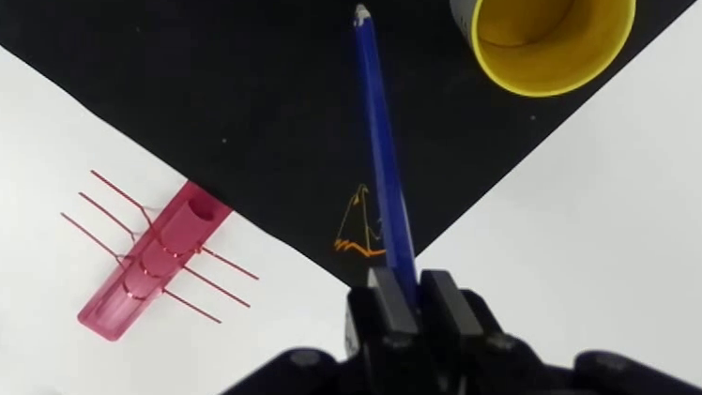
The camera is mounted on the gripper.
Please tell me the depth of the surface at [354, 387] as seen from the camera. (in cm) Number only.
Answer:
12.0
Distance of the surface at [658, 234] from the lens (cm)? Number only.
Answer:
53.0
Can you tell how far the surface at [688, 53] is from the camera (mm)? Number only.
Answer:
463
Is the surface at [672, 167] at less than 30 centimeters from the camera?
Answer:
No.
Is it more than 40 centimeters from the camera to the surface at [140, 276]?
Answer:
Yes.
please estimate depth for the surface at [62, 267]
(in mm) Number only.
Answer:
545
